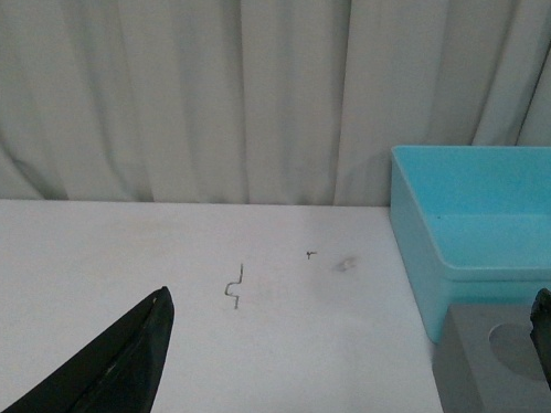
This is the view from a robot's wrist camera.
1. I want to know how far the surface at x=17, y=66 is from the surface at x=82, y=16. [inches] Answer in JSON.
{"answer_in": 4.4}
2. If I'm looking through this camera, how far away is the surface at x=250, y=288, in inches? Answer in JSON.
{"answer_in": 19.2}
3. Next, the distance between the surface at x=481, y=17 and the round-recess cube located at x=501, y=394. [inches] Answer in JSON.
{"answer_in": 15.4}
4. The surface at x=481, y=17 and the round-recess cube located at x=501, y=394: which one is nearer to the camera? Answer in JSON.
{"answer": "round-recess cube located at x=501, y=394"}
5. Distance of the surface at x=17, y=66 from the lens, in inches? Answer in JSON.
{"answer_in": 20.9}
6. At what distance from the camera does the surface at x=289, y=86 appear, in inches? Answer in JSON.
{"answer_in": 20.3}
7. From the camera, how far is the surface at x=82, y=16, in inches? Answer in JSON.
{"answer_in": 19.2}
